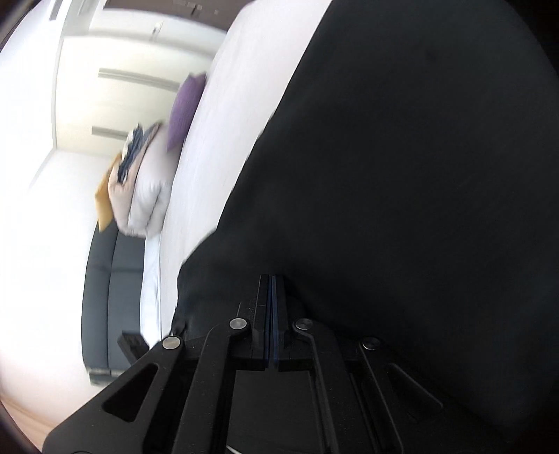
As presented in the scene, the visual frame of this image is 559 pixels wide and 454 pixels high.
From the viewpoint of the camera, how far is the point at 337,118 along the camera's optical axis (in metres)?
0.09

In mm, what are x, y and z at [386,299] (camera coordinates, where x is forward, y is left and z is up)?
(77, -45, -28)

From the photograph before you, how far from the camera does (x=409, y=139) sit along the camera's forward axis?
0.07 m

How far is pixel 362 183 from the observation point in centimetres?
8.4

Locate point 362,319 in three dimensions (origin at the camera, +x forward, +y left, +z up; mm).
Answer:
(87, -40, -40)

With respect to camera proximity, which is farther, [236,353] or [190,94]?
[190,94]

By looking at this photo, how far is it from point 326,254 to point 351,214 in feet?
0.08

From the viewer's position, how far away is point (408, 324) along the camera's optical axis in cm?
6.8

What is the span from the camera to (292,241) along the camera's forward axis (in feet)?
0.38

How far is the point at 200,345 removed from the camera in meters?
0.07

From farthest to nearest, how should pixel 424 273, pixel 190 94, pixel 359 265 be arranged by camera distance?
pixel 190 94 → pixel 359 265 → pixel 424 273

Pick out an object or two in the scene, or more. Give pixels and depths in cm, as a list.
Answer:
- pants (401, 174): 7.0 cm

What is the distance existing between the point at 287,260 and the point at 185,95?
888 mm

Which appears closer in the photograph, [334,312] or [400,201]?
[400,201]

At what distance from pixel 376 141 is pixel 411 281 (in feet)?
0.19

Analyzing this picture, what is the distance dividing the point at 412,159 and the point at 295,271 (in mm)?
81

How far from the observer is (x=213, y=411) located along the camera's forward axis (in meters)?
0.04

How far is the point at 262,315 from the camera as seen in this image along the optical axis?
0.294 feet
